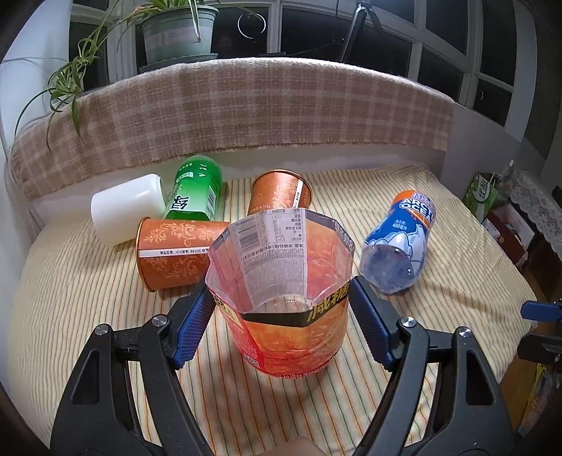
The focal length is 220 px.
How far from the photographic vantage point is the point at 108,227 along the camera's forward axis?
193 millimetres

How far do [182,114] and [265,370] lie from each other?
0.298 meters

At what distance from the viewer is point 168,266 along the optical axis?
16.0 cm

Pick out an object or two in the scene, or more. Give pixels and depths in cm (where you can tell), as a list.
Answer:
- white cup (128,207): 20.2 cm
- green cup (195,189): 22.7 cm
- potted plant (175,31)
- orange plastic cup (291,315)
- striped cloth (70,287)
- plaid-covered ledge (245,105): 26.0 cm

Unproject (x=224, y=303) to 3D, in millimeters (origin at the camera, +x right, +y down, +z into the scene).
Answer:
(-24, 36, 87)

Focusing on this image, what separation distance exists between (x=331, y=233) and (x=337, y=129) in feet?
0.853

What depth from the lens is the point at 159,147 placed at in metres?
0.262

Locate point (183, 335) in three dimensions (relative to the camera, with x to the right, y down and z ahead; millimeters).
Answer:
(-38, 45, 70)

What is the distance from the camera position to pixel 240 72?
8.97 inches

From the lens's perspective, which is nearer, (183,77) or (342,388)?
(342,388)

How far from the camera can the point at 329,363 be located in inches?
5.84

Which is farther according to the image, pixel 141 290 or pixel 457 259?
pixel 457 259

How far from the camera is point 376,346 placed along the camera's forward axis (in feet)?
0.231

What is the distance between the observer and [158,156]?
26.8cm

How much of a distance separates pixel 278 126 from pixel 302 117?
39 mm

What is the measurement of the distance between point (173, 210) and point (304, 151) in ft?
0.739

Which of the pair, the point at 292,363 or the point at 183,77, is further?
the point at 183,77

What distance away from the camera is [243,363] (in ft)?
0.482
